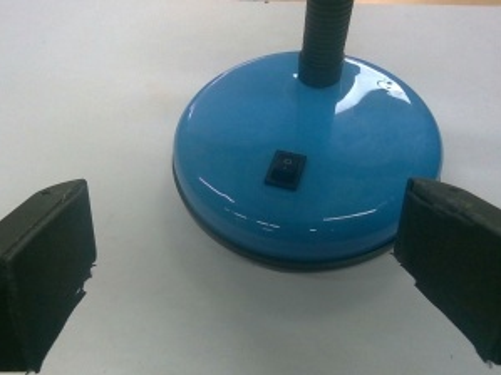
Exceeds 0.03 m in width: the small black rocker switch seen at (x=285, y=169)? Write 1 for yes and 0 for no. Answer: 0
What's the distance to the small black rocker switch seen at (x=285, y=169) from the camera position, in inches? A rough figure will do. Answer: 7 in
